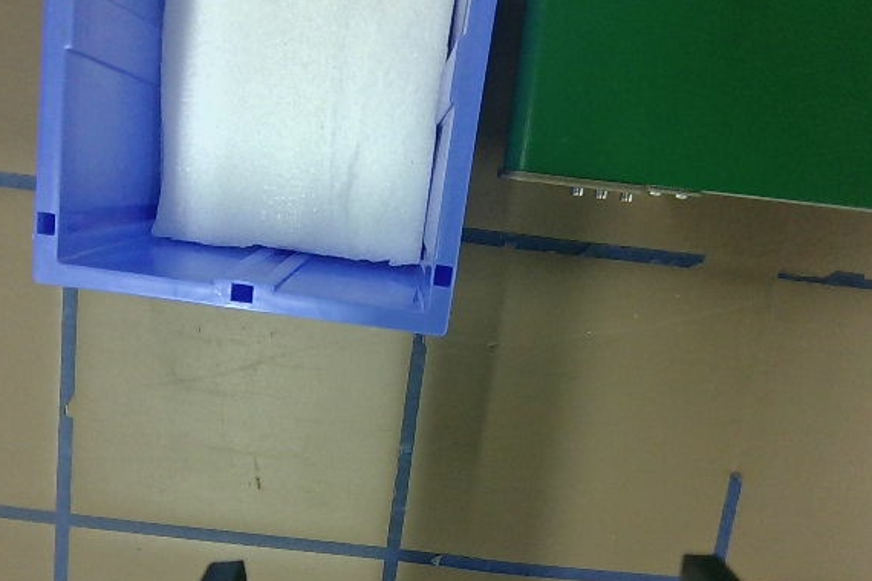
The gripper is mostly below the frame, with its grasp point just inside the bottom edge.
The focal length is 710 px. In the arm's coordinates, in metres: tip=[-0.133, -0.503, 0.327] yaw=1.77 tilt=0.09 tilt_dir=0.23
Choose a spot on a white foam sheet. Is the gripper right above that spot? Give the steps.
White foam sheet: at (302, 58)
Spot straight below the gripper: (420, 315)
Error right in the picture ≈ -0.071 m
Error up in the picture ≈ 0.161 m
Picture right, in the arm's axes = (cos(yaw), sin(yaw)) = (cos(1.77), sin(1.77)) = (-0.198, 0.980)
Picture up, in the arm's axes = (-sin(yaw), cos(yaw)) = (-0.980, -0.198)
Move = error right * picture right + error up * picture up = -0.071 * (-0.198, 0.980) + 0.161 * (-0.980, -0.198) = (-0.144, -0.101) m
Target = tip + move = (-0.133, -0.503) + (-0.144, -0.101) = (-0.277, -0.604) m
Distance to move = sqrt((-0.144)^2 + (-0.101)^2) = 0.176 m
Lined up (within 0.02 m)? 0.176 >= 0.02, so no
